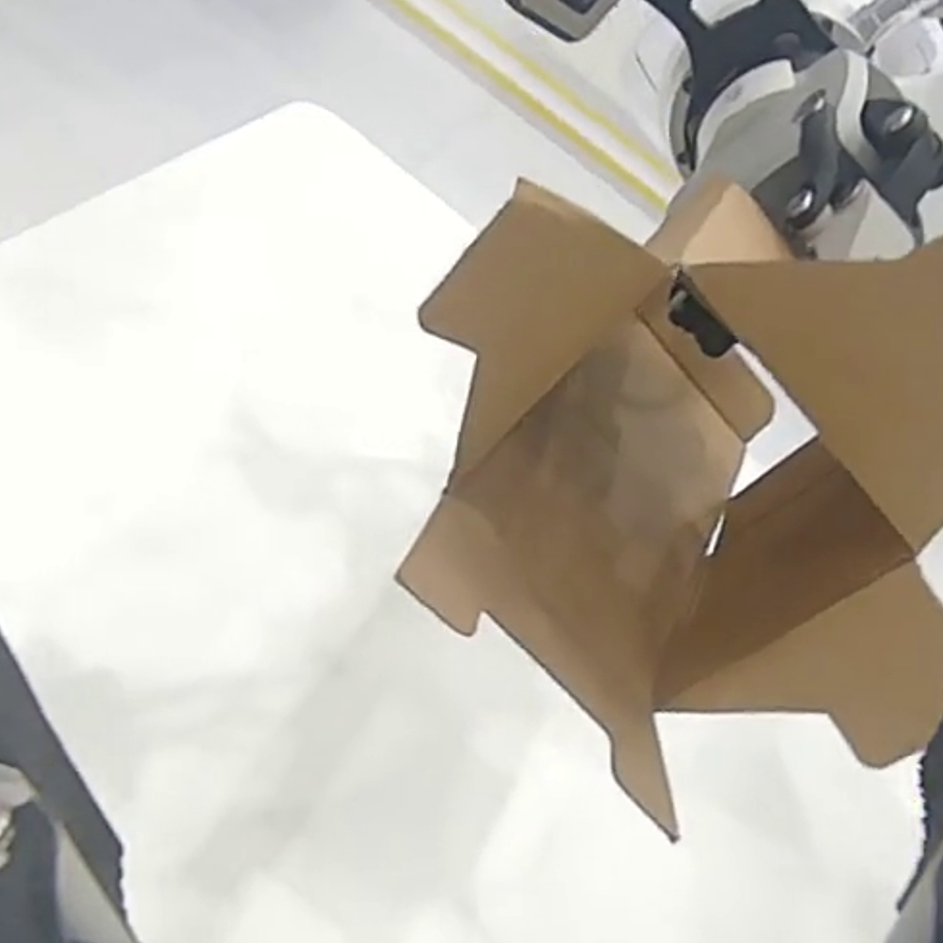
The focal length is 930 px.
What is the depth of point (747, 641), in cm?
22.6
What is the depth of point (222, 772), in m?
0.313
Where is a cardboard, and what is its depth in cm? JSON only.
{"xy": [591, 523], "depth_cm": 26.1}
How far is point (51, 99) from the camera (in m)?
1.535
